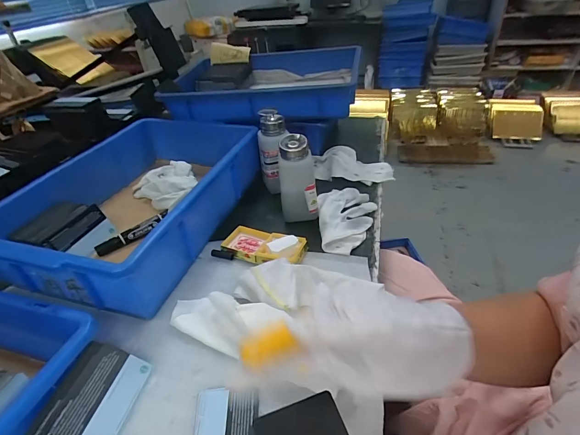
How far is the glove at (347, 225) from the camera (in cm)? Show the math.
Opposite edges: (347, 187), (347, 255)
True size: about 10.2 cm
Size in the image = 255 - 187 = 68 px
Focal length: about 330 px
Depth = focal length * true size / size in the image = 330 * 10.2 / 68 = 49.5 cm
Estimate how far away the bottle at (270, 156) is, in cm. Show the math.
Opposite edges: (276, 112), (270, 193)
True size: about 13.8 cm
Size in the image = sqrt((276 - 270)^2 + (193 - 112)^2) = 81 px
Depth = focal length * true size / size in the image = 330 * 13.8 / 81 = 56.2 cm
